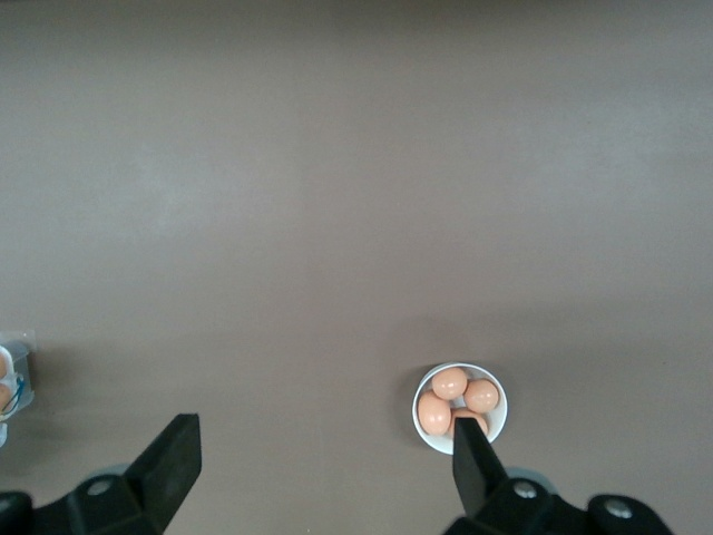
i need the depth for pixel (x=499, y=242)
Use a full sentence.
The camera sees pixel (x=499, y=242) at a depth of 56.2 cm.
Checking: how far is pixel (x=583, y=504) from my camera right now? Use a full sentence.
Pixel (x=583, y=504) has a depth from the camera of 59.2 cm.
I want to know how far pixel (x=206, y=210) is from the camera. Use a full sentence.
The depth of pixel (x=206, y=210) is 56.0 cm.
What's the camera's distance to pixel (x=290, y=139)? Use a full sentence.
From the lens, pixel (x=290, y=139) is about 55.0 cm away.
In this picture, how far from the camera is pixel (x=562, y=359)? Use a full sentence.
The camera is separated from pixel (x=562, y=359) by 57.7 cm.
depth from camera for pixel (x=518, y=174)
Use a full sentence.
The distance between the lens and pixel (x=518, y=174) is 55.2 cm.
